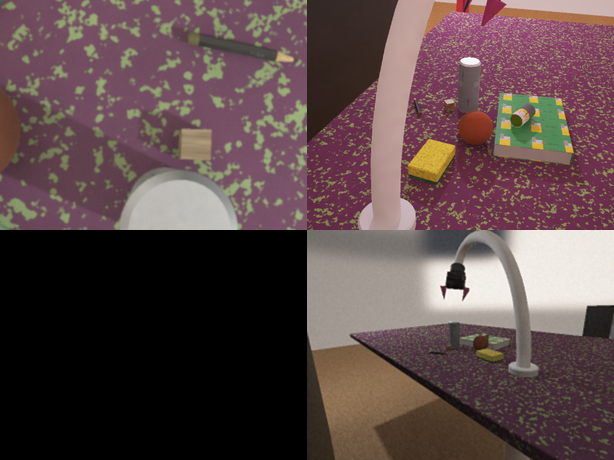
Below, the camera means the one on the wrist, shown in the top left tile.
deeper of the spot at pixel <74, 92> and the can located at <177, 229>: the spot at pixel <74, 92>
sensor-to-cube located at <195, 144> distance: 11.7 inches
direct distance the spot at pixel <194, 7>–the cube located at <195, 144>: 4.4 inches
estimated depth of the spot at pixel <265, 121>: 12.7 inches
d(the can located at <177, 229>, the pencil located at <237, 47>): 7.1 inches
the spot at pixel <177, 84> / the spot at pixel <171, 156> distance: 2.2 inches
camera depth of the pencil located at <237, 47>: 12.6 inches
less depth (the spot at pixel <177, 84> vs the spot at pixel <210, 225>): the spot at pixel <210, 225>
